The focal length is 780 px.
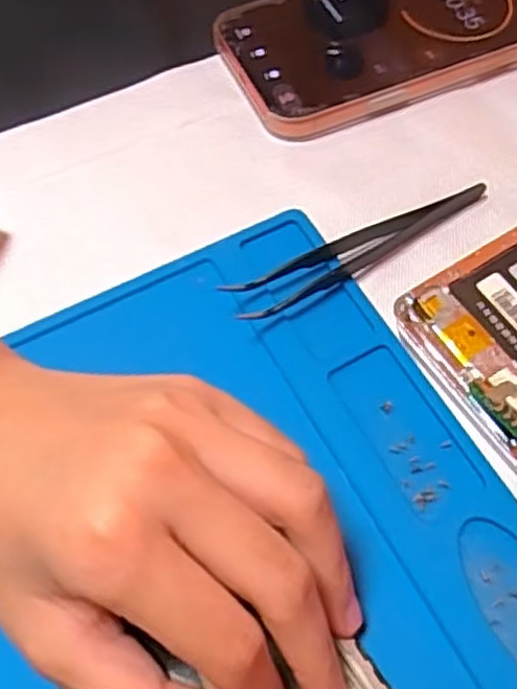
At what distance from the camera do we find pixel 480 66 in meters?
0.34

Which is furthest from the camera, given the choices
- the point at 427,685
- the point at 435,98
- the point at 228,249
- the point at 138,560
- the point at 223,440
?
the point at 435,98

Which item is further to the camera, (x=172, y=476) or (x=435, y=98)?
(x=435, y=98)

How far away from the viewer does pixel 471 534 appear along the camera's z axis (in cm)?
24.2

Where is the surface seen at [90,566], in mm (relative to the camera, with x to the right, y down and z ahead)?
(-36, 47, 179)

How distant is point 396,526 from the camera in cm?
24.5

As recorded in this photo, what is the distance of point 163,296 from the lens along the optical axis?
0.29 meters

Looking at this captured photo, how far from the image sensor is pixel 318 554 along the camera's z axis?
0.686 feet

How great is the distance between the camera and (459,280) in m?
0.28

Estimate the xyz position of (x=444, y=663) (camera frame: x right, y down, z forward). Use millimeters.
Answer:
(53, 90, 228)

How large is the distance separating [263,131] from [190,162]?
35 mm

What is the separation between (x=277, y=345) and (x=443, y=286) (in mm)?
63

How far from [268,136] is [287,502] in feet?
0.58

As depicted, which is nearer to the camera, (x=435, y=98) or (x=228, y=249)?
(x=228, y=249)

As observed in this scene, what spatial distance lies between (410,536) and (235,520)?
7.6 cm

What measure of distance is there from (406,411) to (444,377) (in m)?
0.02

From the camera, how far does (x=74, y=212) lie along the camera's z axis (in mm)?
312

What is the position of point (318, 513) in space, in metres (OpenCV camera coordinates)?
(0.016, 0.043, 0.205)

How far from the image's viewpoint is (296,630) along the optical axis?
0.653 ft

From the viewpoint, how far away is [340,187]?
1.035 feet

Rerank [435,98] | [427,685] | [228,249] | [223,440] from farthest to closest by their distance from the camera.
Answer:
[435,98] > [228,249] > [427,685] > [223,440]

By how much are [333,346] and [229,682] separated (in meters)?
0.12

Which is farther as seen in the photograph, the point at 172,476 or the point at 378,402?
the point at 378,402
